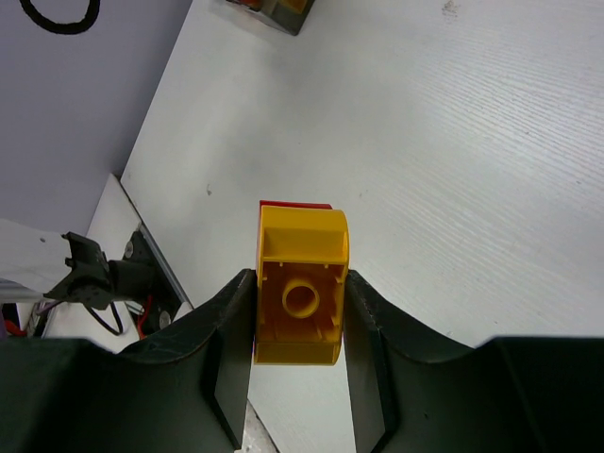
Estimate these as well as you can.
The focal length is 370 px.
Along the viewing direction, how far away is the surface at 26,250? Roughly is fine.
The depth is 43 centimeters.
Along the viewing direction, how far away is the surface at 205,433? Roughly is fine.
The depth is 7 centimeters.
Along the viewing direction, how far away is the surface at 340,376? Roughly is fine.
The depth is 34 centimeters.
Along the viewing direction, how far away is the surface at 307,431? Roughly is fine.
The depth is 36 centimeters.
Along the viewing direction, how far away is the surface at 461,41? Roughly is fine.
The depth is 31 centimeters.
Along the viewing direction, how far away is the surface at 77,228? Roughly is fine.
The depth is 78 centimeters.
Depth of the surface at 233,31 from the viewer? Roughly is fine.
I'd say 53 centimeters.
